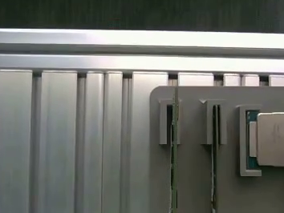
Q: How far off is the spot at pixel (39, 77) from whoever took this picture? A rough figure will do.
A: The depth is 29cm.
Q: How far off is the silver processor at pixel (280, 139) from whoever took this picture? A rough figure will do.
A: The depth is 25cm.
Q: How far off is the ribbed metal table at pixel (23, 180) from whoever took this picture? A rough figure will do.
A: The depth is 27cm.
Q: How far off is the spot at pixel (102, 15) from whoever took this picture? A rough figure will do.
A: The depth is 116cm.
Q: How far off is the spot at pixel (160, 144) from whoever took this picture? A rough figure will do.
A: The depth is 26cm.
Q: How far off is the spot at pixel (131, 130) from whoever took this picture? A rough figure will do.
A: The depth is 28cm.
